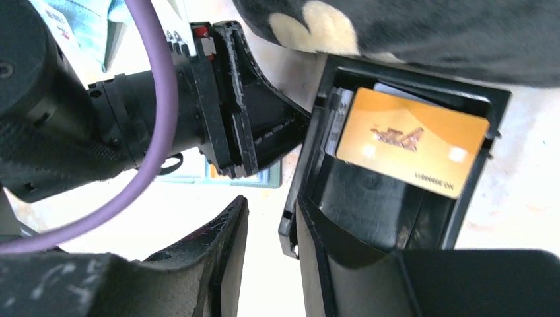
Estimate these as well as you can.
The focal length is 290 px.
Operator: Could you tell me whether the gold card at x=411, y=140 would fit into a gap 30 millimeters wide?
(A) No
(B) Yes
Robot: A
Operator: What would the gold card at x=411, y=140 measure tip to tip?
(A) 86 millimeters
(B) 50 millimeters
Robot: A
